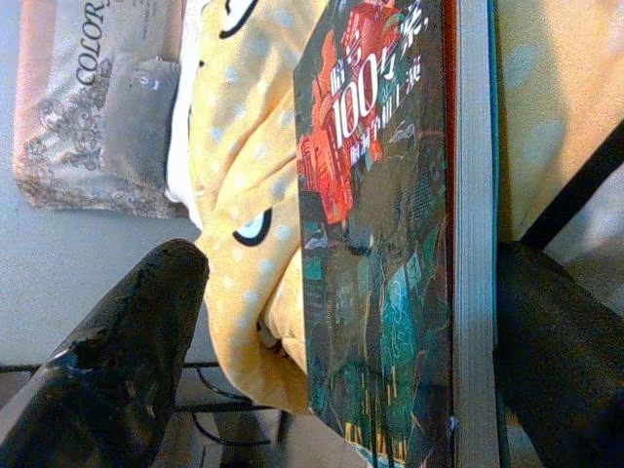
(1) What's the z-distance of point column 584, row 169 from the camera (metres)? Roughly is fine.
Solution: 0.09 m
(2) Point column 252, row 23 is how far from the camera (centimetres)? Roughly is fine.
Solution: 24 cm
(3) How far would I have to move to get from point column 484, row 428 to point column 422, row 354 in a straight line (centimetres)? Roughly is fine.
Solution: 2 cm
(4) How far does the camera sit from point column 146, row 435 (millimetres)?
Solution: 65 mm
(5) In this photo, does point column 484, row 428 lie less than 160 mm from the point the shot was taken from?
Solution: yes
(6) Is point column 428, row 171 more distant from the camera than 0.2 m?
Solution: no
